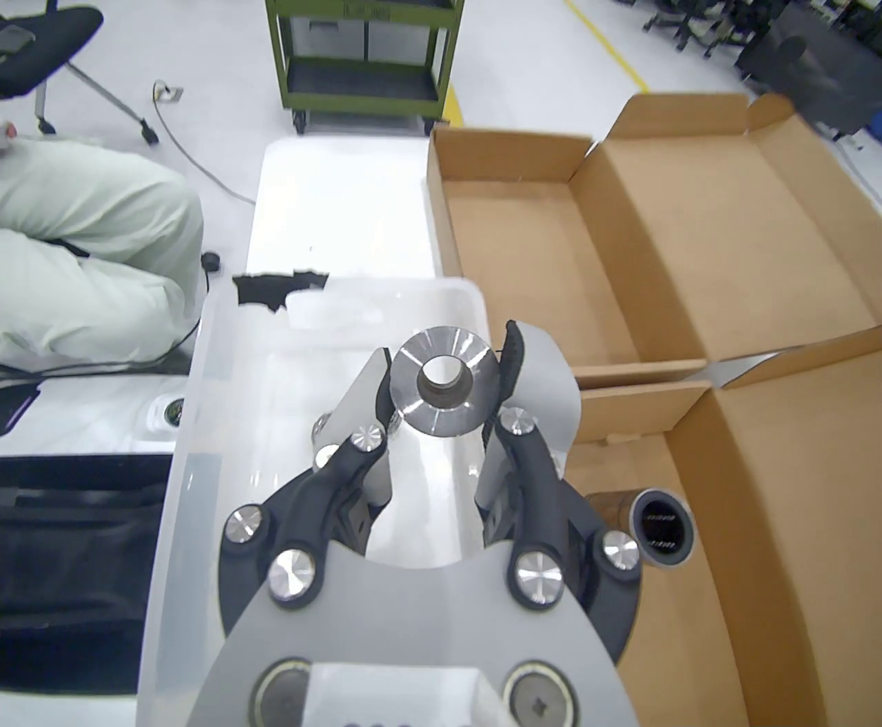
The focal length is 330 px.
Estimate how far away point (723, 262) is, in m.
0.31
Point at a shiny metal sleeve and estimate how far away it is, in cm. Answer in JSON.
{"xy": [445, 419], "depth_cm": 11.3}
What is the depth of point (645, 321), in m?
0.34
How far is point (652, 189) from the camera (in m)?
0.36
